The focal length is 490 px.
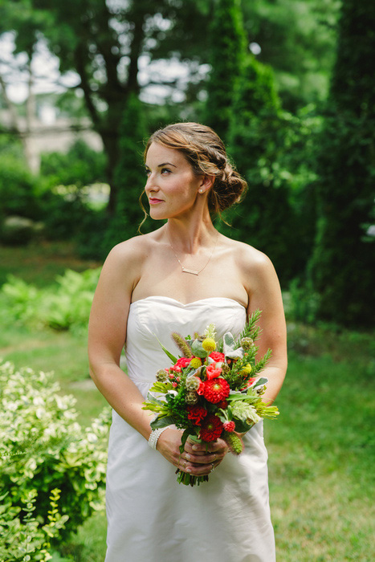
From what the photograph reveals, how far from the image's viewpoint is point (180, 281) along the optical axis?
213cm

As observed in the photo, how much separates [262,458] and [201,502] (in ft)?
1.12

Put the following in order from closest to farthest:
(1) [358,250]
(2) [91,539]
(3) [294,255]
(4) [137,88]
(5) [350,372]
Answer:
1. (2) [91,539]
2. (5) [350,372]
3. (1) [358,250]
4. (3) [294,255]
5. (4) [137,88]

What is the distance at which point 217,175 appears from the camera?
221cm

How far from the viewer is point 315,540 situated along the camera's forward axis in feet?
11.3

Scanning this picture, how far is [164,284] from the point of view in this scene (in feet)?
6.91

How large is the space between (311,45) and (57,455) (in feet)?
52.8

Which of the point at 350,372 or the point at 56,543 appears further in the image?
the point at 350,372

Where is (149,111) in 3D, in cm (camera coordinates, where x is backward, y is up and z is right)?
(-1605, 555, -124)

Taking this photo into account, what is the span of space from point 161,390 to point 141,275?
60 cm

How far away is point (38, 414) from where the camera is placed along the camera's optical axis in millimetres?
2822

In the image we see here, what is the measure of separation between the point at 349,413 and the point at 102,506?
3.47 metres

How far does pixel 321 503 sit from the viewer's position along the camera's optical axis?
3.89 metres

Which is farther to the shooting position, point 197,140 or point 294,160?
point 294,160

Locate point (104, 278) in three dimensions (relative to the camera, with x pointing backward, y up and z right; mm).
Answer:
(-2094, 9, -355)

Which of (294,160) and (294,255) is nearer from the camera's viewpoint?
(294,160)

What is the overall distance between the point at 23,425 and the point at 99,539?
3.94 ft

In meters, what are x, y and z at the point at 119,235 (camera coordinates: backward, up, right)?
(-13.08, 1.21, -1.83)

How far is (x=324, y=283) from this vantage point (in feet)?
29.1

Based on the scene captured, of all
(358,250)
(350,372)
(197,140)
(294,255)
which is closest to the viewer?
(197,140)

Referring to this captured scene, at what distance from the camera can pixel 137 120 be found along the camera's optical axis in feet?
44.7

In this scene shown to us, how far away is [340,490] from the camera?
4.05 meters

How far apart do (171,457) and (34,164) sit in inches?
1134
